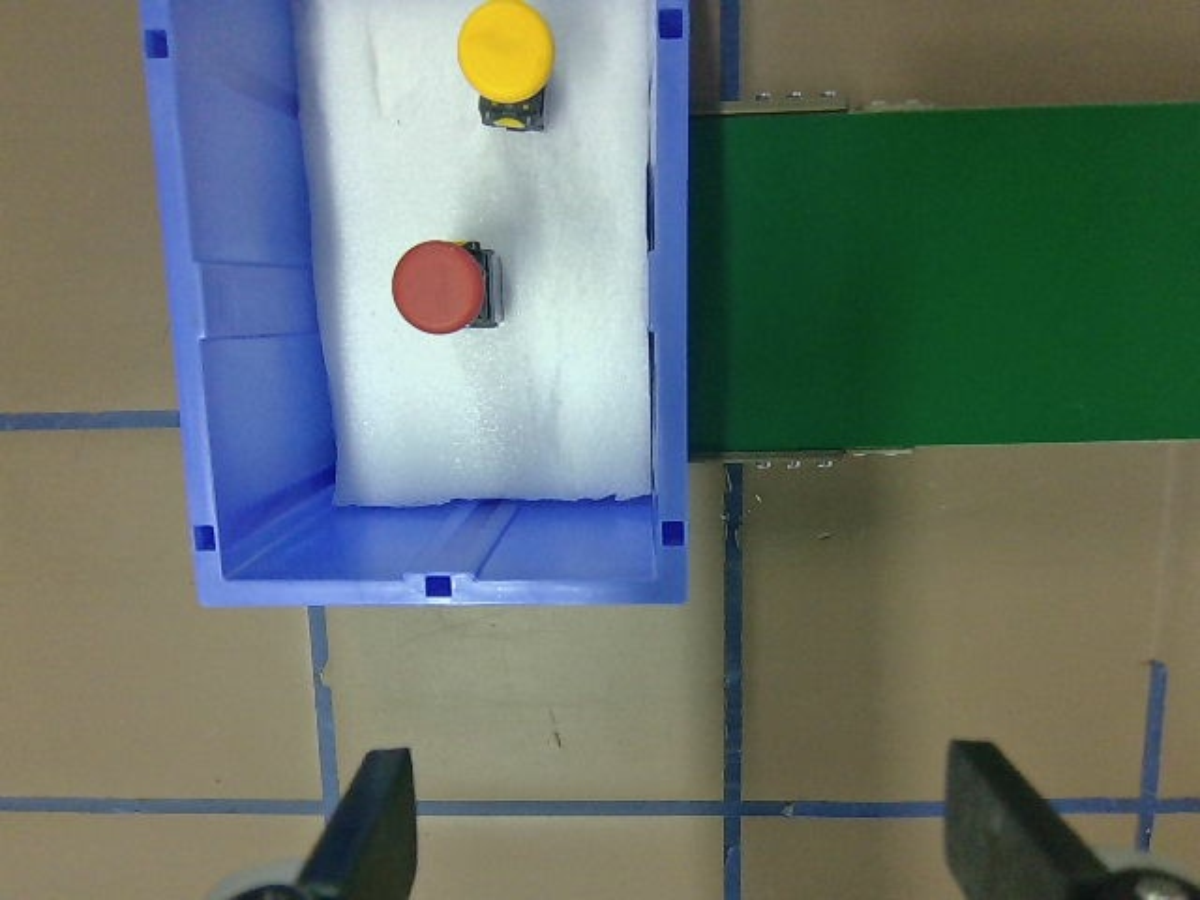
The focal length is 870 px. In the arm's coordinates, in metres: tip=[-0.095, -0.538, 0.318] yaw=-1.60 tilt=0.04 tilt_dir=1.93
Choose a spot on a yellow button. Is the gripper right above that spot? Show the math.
Yellow button: pixel (507, 42)
Going straight down, the gripper lands at: (655, 538)
Error right in the image ~ -0.056 m
Error up in the image ~ 0.195 m
Image right, in the arm's axes = (cos(yaw), sin(yaw)) = (cos(-1.60), sin(-1.60)) = (-0.029, -1.000)
Image up, in the arm's axes = (-sin(yaw), cos(yaw)) = (1.000, -0.029)
Move = error right * image right + error up * image up = -0.056 * (-0.029, -1.000) + 0.195 * (1.000, -0.029) = (0.197, 0.050) m
Goal = tip + move = (-0.095, -0.538) + (0.197, 0.050) = (0.102, -0.488) m
Distance to move = sqrt(0.197**2 + 0.050**2) = 0.203 m
Lined up (within 0.02 m)? 0.203 >= 0.02, so no
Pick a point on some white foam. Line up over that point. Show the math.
White foam: pixel (527, 407)
Going straight down, the gripper lands at: (655, 538)
Error right in the image ~ -0.063 m
Error up in the image ~ 0.045 m
Image right, in the arm's axes = (cos(yaw), sin(yaw)) = (cos(-1.60), sin(-1.60)) = (-0.029, -1.000)
Image up, in the arm's axes = (-sin(yaw), cos(yaw)) = (1.000, -0.029)
Move = error right * image right + error up * image up = -0.063 * (-0.029, -1.000) + 0.045 * (1.000, -0.029) = (0.047, 0.062) m
Goal = tip + move = (-0.095, -0.538) + (0.047, 0.062) = (-0.048, -0.476) m
Distance to move = sqrt(0.047**2 + 0.062**2) = 0.078 m
Already lined up (within 0.02 m)? 0.078 >= 0.02, so no
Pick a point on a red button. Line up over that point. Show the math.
Red button: pixel (439, 276)
Going straight down, the gripper lands at: (655, 538)
Error right in the image ~ -0.087 m
Error up in the image ~ 0.106 m
Image right, in the arm's axes = (cos(yaw), sin(yaw)) = (cos(-1.60), sin(-1.60)) = (-0.029, -1.000)
Image up, in the arm's axes = (-sin(yaw), cos(yaw)) = (1.000, -0.029)
Move = error right * image right + error up * image up = -0.087 * (-0.029, -1.000) + 0.106 * (1.000, -0.029) = (0.109, 0.084) m
Goal = tip + move = (-0.095, -0.538) + (0.109, 0.084) = (0.014, -0.454) m
Distance to move = sqrt(0.109**2 + 0.084**2) = 0.138 m
Already lined up (within 0.02 m)? 0.138 >= 0.02, so no
